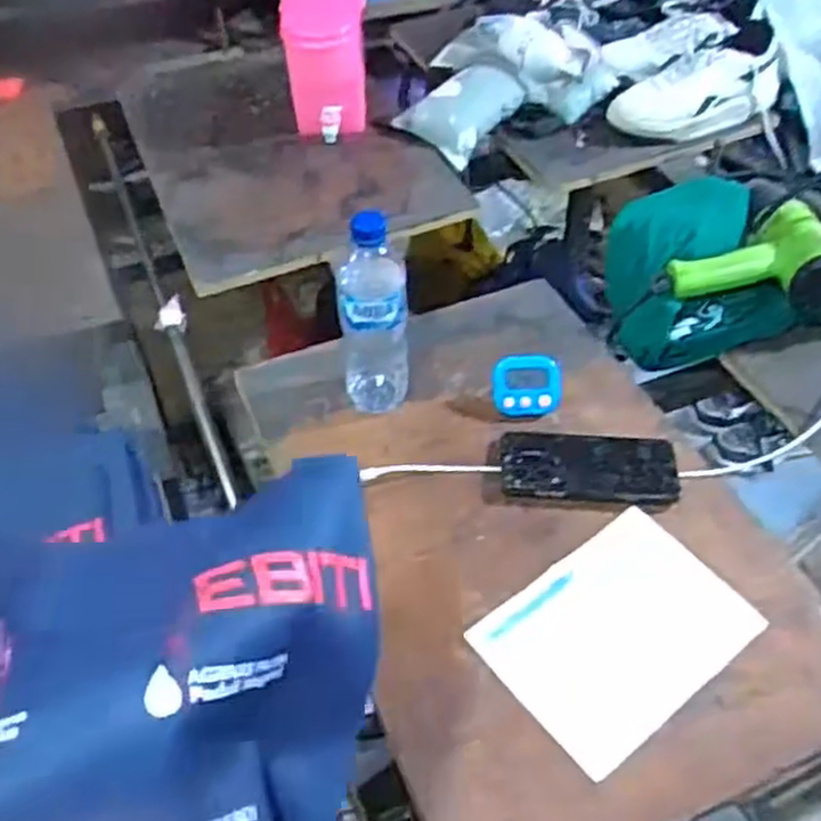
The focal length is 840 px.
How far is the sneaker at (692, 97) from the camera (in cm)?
121.5
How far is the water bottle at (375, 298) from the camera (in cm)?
83.2
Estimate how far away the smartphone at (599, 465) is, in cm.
81.2
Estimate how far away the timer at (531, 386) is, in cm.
87.9
